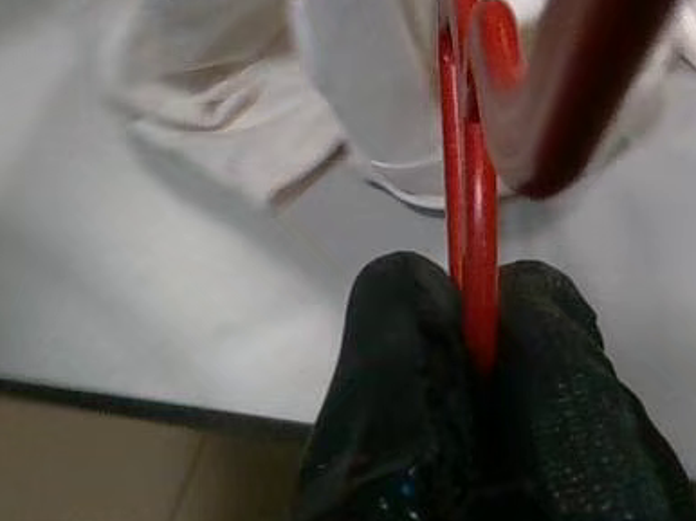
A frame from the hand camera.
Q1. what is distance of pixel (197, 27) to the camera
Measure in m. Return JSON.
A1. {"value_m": 0.267}

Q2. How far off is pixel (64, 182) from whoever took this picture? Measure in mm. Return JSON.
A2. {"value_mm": 251}

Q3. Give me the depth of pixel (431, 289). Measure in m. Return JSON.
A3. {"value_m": 0.078}

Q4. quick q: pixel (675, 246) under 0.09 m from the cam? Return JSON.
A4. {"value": false}

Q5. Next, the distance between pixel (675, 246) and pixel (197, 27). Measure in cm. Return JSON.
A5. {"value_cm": 18.0}

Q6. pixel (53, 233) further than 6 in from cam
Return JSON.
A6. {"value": true}

